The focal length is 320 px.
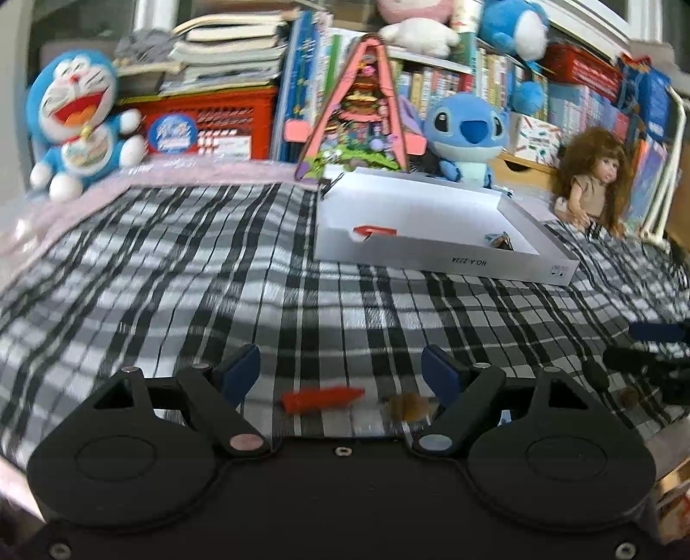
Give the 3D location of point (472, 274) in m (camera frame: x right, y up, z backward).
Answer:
(0.129, -0.003, -0.303)

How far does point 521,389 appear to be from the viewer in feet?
0.26

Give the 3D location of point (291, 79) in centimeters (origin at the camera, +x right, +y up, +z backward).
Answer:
(-9.1, 33.8, -49.2)

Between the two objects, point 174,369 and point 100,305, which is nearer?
point 174,369

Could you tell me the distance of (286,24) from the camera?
0.44 m

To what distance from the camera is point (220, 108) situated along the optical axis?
19.14 inches

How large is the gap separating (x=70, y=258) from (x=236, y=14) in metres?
0.45

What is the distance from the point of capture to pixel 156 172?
1.476 feet

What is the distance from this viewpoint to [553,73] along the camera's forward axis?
0.56 m

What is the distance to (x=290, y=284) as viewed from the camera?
25.8 centimetres

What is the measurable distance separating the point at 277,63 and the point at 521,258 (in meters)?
0.47

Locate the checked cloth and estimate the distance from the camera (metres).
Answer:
(215, 267), 0.265 metres

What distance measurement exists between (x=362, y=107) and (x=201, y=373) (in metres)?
0.46

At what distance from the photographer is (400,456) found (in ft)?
0.18

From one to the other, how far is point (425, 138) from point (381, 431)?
0.47 metres

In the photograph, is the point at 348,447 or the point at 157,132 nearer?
the point at 348,447

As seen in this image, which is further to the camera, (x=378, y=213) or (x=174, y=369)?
(x=378, y=213)

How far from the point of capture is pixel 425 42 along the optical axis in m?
0.50
